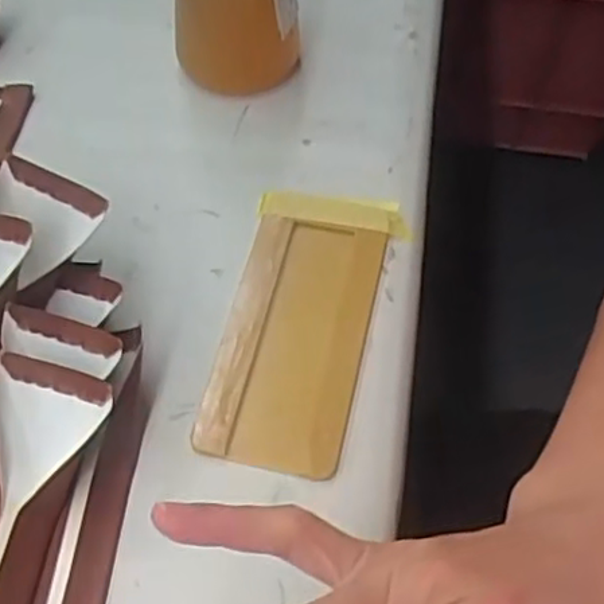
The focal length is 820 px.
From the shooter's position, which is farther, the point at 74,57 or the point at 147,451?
the point at 74,57

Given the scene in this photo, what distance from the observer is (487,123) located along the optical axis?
1.423 metres

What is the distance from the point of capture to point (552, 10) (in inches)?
50.04

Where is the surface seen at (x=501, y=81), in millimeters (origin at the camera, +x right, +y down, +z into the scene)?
(317, -351, 1358)

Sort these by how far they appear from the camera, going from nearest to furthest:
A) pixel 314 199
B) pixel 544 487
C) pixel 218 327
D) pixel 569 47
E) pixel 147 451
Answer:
pixel 544 487 → pixel 147 451 → pixel 218 327 → pixel 314 199 → pixel 569 47

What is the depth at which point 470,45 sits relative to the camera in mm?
1280

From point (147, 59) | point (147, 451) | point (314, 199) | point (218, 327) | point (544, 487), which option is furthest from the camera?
point (147, 59)

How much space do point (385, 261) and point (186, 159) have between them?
0.383 feet

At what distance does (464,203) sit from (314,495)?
125.9 centimetres

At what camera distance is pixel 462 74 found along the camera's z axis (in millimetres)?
1320

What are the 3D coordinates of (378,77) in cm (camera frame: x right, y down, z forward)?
(4.1, -12.2, 45.9)

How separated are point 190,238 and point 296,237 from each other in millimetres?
50

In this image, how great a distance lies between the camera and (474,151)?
1.454m

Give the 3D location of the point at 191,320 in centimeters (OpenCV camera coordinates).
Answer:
(-4.9, 0.8, 35.9)

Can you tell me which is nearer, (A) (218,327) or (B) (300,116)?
(A) (218,327)

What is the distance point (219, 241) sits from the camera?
15.17 inches

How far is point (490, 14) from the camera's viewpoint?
1.260 metres

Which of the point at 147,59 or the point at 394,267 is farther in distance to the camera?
the point at 147,59

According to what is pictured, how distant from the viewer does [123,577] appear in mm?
292

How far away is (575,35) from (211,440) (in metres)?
1.194

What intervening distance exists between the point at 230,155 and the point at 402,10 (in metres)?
0.151

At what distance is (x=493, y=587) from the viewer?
215mm

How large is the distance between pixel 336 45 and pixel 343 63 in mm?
17
